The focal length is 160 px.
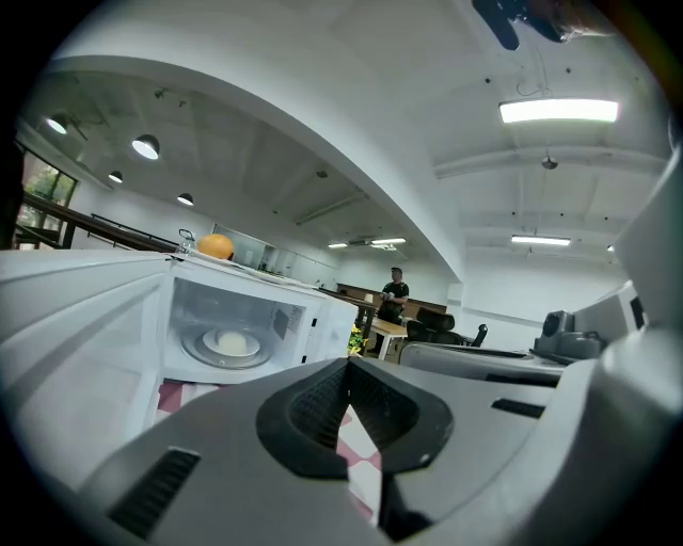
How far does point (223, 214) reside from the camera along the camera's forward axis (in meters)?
4.135

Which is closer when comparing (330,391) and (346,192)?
(330,391)

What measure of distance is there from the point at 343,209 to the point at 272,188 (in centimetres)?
201.7

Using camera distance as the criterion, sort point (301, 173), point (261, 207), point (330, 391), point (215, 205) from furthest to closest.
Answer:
point (261, 207) > point (215, 205) > point (301, 173) > point (330, 391)

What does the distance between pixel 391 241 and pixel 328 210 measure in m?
2.046

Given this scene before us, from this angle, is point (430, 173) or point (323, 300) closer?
point (323, 300)

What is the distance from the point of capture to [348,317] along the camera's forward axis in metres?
0.421

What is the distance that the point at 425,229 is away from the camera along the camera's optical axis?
226.0 cm

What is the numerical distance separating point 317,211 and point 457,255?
395.6cm

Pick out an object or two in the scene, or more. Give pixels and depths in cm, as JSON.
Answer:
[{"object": "white vaulted ceiling", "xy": [352, 129], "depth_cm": 123.8}]

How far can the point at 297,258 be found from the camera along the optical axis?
5.883 metres

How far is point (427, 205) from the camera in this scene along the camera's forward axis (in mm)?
2258

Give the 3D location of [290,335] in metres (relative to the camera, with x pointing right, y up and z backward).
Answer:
(-0.137, -0.154, -0.403)

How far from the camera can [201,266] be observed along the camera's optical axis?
22.9 cm

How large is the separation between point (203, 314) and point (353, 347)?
56.0cm

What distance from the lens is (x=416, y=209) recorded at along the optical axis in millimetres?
2044

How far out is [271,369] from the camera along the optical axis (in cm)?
35.0

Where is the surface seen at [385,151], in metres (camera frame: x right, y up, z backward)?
(0.493, 1.443, -1.546)
